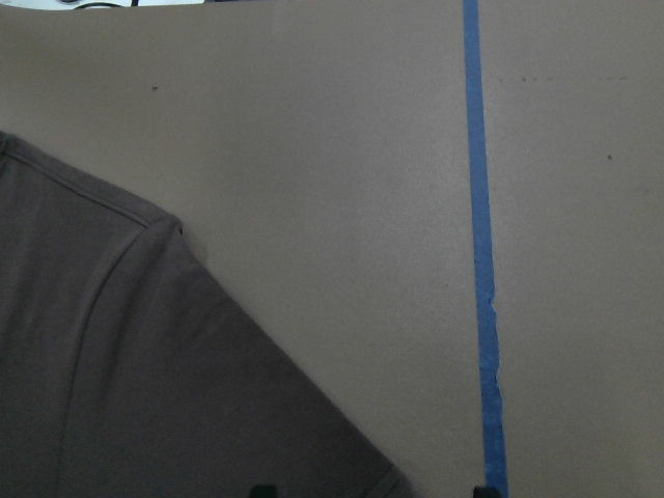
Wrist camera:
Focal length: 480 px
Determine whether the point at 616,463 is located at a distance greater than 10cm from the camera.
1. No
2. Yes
2. Yes
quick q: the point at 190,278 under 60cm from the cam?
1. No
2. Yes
2. Yes
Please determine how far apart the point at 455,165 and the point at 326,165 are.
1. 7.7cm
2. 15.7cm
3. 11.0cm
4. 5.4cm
1. 7.7cm
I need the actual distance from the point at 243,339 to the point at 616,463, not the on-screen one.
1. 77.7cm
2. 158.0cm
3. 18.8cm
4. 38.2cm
3. 18.8cm
